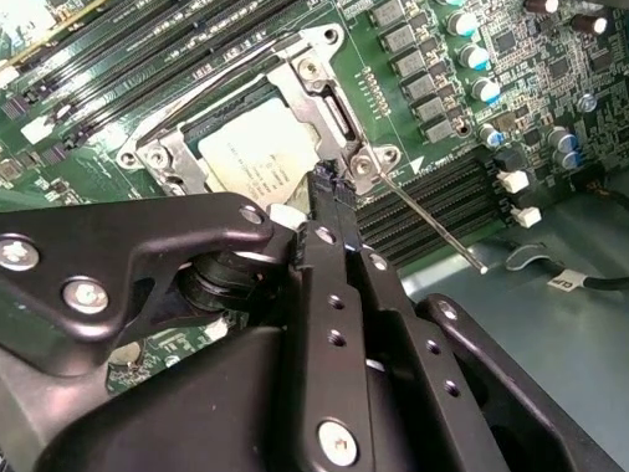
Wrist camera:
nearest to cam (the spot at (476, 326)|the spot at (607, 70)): spot at (476, 326)
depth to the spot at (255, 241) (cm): 10.9
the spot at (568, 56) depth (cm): 20.0
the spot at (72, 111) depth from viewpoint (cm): 18.1
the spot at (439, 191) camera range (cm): 22.1
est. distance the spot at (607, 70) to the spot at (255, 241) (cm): 17.7
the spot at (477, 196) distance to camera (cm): 22.5
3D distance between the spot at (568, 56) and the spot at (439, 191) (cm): 7.3
